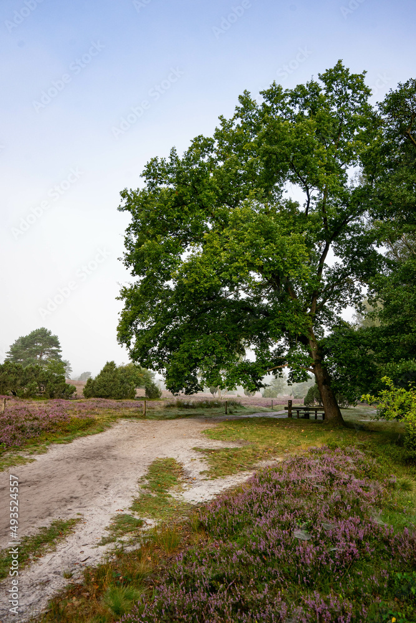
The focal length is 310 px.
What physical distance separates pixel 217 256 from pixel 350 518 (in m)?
13.5

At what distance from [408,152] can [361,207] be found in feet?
11.8

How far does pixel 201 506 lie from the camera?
245 inches

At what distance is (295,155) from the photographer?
17797mm

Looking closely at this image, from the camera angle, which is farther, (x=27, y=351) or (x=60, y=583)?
(x=27, y=351)

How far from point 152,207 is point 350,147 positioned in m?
11.8

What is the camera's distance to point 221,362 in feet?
57.1

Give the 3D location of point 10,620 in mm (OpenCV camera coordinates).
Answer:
(-2090, 3277, 3242)

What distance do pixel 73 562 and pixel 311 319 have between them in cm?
1622

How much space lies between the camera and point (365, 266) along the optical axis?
714 inches

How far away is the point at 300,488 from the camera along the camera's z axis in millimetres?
5910

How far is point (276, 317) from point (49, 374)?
23.4 m

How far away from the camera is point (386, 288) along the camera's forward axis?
12812 millimetres

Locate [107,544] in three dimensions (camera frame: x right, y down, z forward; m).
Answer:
(-1.58, 3.66, 4.81)

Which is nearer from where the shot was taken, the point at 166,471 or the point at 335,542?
the point at 335,542

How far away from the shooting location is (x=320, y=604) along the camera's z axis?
2.88 m

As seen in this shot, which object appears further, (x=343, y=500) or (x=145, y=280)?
(x=145, y=280)

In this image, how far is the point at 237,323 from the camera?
65.7ft

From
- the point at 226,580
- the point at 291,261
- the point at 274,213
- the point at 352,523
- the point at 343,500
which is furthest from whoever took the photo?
the point at 274,213

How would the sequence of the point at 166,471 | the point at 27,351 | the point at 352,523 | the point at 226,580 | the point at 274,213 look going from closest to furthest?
1. the point at 226,580
2. the point at 352,523
3. the point at 166,471
4. the point at 274,213
5. the point at 27,351

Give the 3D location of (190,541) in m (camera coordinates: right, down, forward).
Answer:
(-0.27, 3.60, 4.77)

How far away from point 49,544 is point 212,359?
12796 millimetres

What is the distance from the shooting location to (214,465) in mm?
8977
